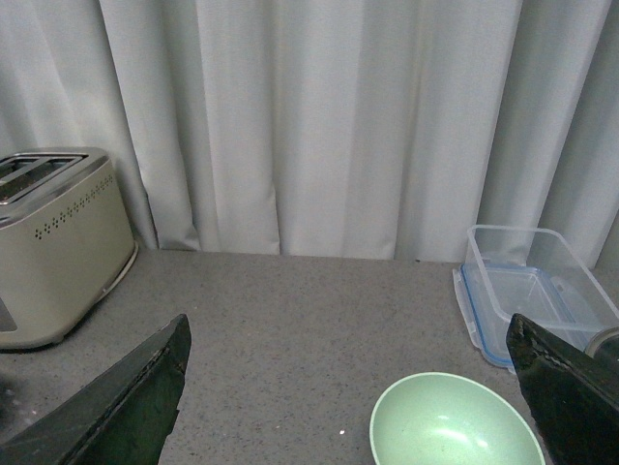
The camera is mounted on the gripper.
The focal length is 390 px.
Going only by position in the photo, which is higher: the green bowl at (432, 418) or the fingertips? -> In the photo, the fingertips appear higher than the green bowl at (432, 418).
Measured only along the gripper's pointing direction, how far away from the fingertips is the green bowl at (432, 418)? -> Roughly 15.7 cm ahead of the tips.
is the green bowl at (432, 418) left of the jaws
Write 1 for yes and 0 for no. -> 0
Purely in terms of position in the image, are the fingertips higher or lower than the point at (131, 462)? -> The fingertips are higher in the image.
